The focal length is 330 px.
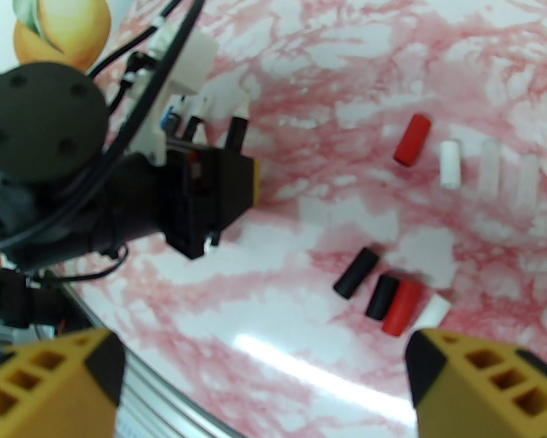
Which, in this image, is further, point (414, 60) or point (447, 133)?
point (414, 60)

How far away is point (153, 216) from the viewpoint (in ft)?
0.637

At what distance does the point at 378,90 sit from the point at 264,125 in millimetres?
111

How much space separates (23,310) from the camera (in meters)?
0.344

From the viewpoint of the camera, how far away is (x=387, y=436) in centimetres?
18.9

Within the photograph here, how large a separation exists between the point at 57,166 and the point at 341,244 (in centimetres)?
19.9

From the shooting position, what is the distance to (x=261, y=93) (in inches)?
12.37

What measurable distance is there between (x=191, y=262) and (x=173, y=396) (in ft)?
0.484

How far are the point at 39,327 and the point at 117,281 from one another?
1.043ft

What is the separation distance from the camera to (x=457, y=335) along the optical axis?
0.266ft

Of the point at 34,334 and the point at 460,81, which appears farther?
the point at 34,334

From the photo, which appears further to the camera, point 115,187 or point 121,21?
point 121,21

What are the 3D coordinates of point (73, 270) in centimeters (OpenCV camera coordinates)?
(-31.2, 8.8, 44.4)

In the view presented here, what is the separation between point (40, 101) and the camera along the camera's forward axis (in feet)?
0.301

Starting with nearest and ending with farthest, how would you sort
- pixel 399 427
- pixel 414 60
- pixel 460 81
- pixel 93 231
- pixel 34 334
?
pixel 93 231 → pixel 399 427 → pixel 460 81 → pixel 414 60 → pixel 34 334

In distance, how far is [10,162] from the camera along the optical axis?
0.260 feet

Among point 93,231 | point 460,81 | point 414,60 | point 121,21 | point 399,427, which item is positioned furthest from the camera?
point 121,21

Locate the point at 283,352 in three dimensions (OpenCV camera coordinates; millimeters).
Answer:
(8, 106, 248)

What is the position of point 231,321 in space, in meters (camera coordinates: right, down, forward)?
(-0.036, 0.090, 0.278)

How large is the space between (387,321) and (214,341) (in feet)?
0.517

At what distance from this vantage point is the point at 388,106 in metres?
0.243

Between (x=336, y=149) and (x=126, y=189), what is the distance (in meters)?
0.164

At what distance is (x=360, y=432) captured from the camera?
200 millimetres
